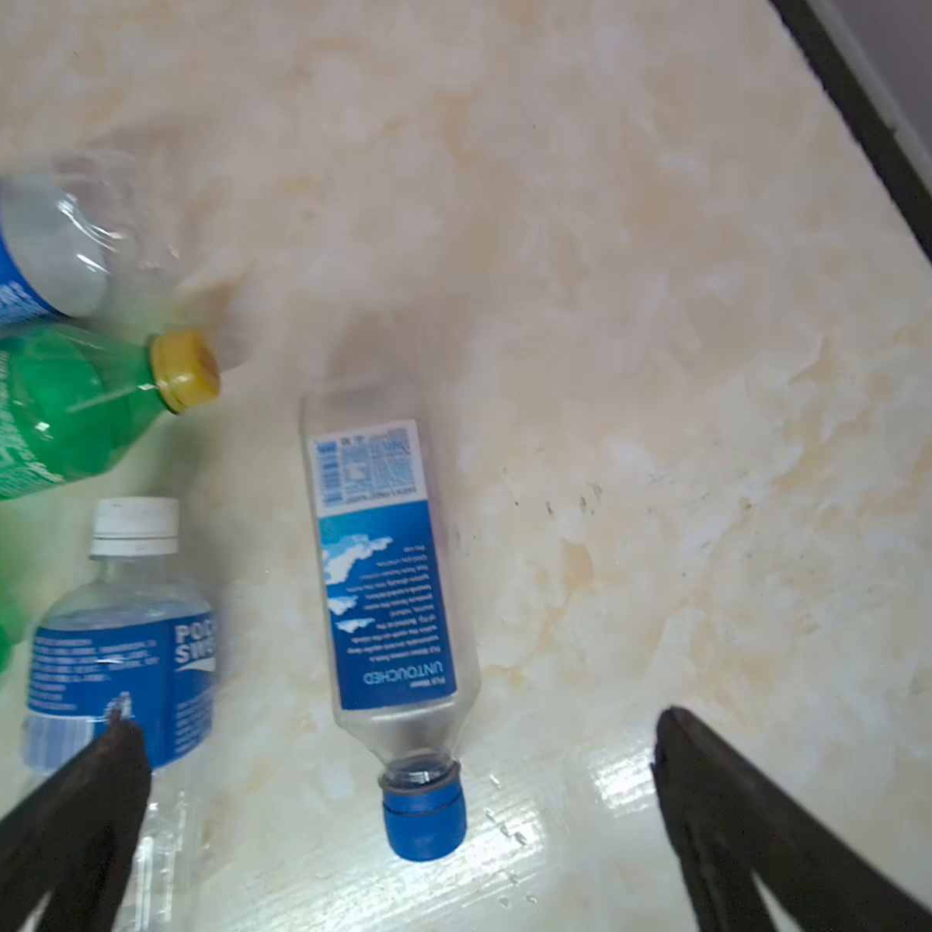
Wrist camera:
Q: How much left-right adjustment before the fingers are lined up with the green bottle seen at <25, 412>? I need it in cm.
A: 13 cm to the left
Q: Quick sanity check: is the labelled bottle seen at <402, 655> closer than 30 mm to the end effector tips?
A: No
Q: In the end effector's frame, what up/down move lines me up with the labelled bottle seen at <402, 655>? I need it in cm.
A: 5 cm down
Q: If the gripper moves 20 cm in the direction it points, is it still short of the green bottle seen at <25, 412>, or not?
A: No
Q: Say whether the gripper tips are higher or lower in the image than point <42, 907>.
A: Higher
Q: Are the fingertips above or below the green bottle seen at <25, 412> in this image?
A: Below
